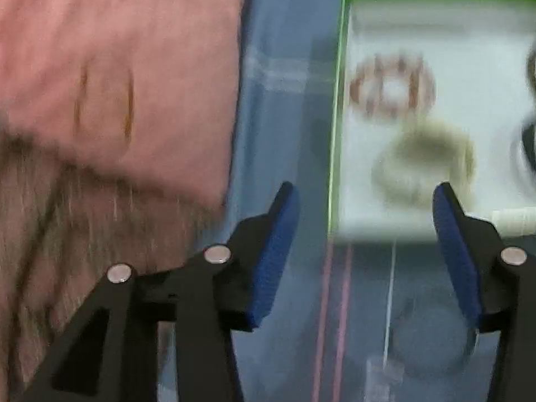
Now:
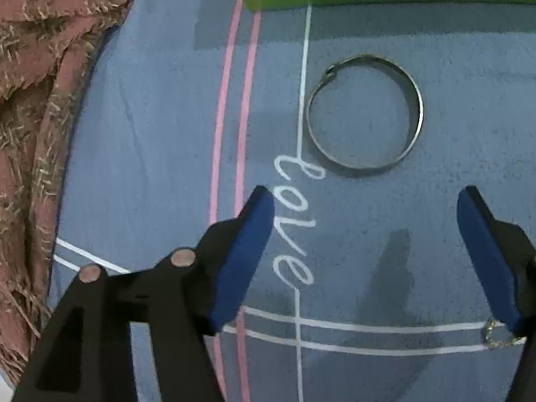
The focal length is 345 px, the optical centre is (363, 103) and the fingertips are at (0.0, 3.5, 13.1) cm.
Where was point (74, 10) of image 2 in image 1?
[169, 218]
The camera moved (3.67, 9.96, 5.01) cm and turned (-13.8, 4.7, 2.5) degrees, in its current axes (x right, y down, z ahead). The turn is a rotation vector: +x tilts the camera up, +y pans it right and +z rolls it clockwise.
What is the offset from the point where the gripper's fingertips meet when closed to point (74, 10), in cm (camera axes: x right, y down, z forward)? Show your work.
In image 1: (169, 218)
Lens distortion: too large to triangulate
Depth by eye ≈ 16.2 cm
Right of the camera ≈ -19.3 cm
Down from the camera ≈ -6.2 cm
From the fingertips = (right, down, depth) - fingertips = (-19.3, -6.2, 16.2) - (0.0, 3.5, 13.1) = (-19.3, -9.7, 3.1) cm
Between the fingers? no
